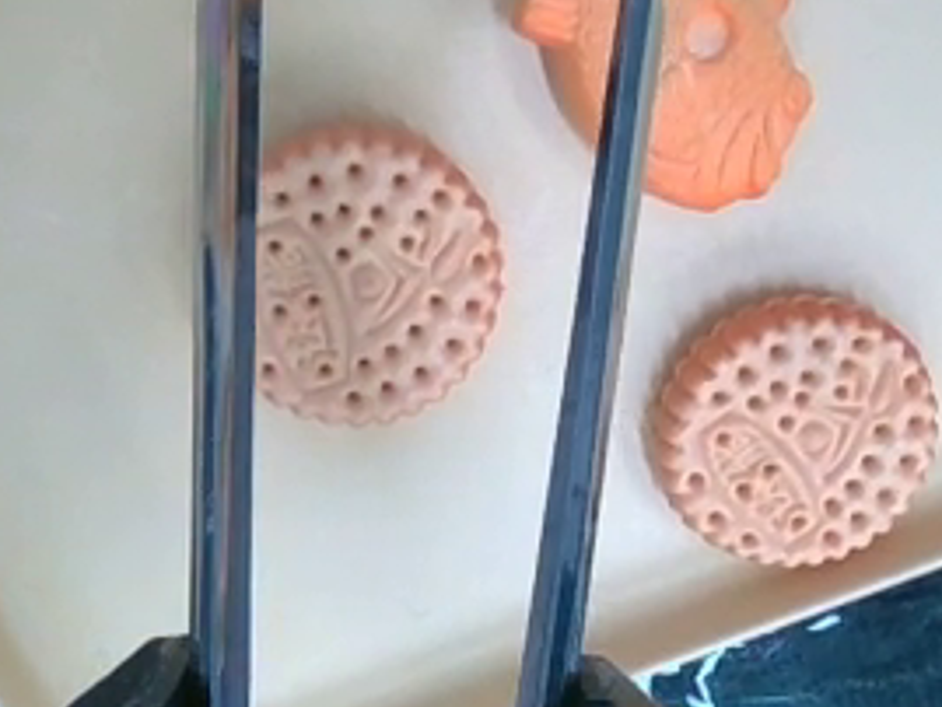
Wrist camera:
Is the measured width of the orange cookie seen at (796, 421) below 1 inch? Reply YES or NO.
NO
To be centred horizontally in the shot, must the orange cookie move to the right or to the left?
left
